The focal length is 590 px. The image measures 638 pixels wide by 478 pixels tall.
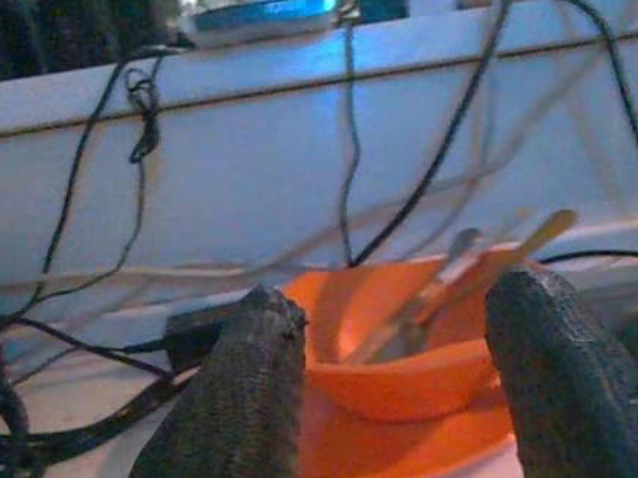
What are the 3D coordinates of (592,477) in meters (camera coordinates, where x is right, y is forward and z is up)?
(0.029, 0.060, -0.026)

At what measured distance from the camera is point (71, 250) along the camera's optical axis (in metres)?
0.487

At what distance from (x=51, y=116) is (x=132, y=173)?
71 mm

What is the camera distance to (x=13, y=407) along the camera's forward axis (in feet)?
1.071

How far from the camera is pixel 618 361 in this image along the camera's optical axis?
68 mm

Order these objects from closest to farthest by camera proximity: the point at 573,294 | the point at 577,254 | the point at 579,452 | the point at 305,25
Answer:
1. the point at 579,452
2. the point at 573,294
3. the point at 305,25
4. the point at 577,254

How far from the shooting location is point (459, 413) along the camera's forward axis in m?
0.309

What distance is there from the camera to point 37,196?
0.484 metres

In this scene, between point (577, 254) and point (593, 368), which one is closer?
point (593, 368)

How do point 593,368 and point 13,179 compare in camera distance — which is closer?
point 593,368

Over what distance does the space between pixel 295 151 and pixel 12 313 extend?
0.873 feet

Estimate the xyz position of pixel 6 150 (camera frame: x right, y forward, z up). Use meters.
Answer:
(-0.244, 0.480, 0.069)

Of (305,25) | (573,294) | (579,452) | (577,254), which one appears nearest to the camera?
(579,452)

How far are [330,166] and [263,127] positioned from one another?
0.201 feet

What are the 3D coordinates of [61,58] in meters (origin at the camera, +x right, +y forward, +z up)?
(-0.218, 0.522, 0.152)

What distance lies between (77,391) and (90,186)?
0.523ft

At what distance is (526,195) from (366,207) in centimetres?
13.8

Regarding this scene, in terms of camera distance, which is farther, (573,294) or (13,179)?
(13,179)

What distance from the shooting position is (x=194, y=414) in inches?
2.70

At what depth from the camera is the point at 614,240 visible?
0.507 metres

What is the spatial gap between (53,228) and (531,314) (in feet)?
1.542

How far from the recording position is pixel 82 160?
1.566ft

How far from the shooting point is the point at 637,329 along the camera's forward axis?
40.4cm
